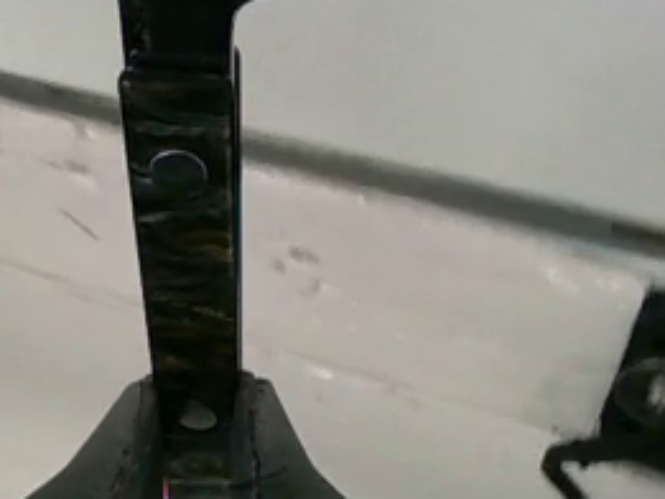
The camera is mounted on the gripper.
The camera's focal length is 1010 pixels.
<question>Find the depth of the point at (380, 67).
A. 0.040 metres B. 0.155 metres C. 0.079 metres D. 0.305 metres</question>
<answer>D</answer>
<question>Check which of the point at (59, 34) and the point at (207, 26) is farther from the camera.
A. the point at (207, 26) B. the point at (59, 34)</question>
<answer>B</answer>
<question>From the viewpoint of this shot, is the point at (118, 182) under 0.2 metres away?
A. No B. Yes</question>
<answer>A</answer>
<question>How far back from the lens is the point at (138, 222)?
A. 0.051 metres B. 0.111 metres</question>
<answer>B</answer>
